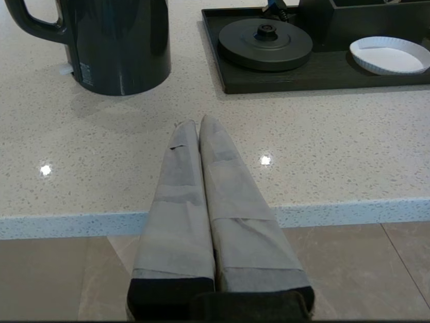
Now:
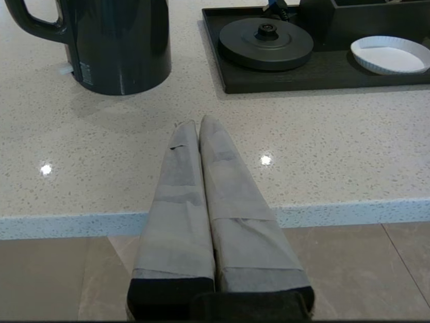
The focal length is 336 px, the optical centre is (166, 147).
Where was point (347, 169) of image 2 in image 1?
[346, 169]
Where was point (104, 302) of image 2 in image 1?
[104, 302]
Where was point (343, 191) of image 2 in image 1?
[342, 190]
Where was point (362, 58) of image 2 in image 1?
[361, 58]
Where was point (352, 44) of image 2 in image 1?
[351, 45]
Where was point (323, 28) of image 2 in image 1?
[322, 29]
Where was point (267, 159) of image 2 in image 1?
[267, 159]
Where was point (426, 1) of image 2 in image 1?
[425, 2]
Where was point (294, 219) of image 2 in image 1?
[293, 218]
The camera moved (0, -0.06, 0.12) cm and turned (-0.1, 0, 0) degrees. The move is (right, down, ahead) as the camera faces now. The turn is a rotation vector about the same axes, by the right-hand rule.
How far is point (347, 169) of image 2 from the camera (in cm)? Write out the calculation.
Match in image 1: (346, 169)
Lens distortion: small
With the camera's turn undone = (346, 169) rotated by (0.1, 0, 0) degrees = (346, 168)
Parallax in x = 346 - 347 = -1 px, too small to triangulate
Depth by eye ~ 34.5 cm
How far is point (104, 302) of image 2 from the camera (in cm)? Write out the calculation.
Match in image 1: (104, 302)
Lens distortion: small
With the camera's turn undone = (104, 302) rotated by (0.1, 0, 0) degrees = (104, 301)
Parallax in y = 301 - 302 = -1 px, too small to triangulate
Depth by eye ~ 110.3 cm
